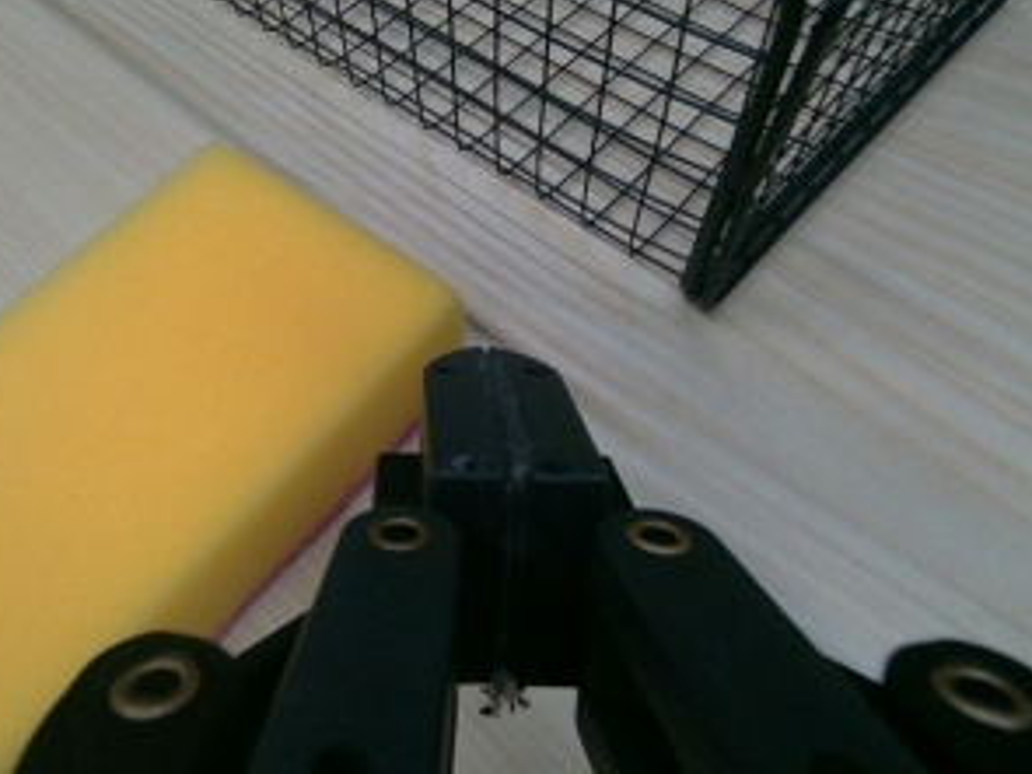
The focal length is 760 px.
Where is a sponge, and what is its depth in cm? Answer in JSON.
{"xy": [124, 443], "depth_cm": 13.1}
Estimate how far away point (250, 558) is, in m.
0.131
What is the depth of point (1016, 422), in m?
0.145
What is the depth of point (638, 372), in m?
0.159
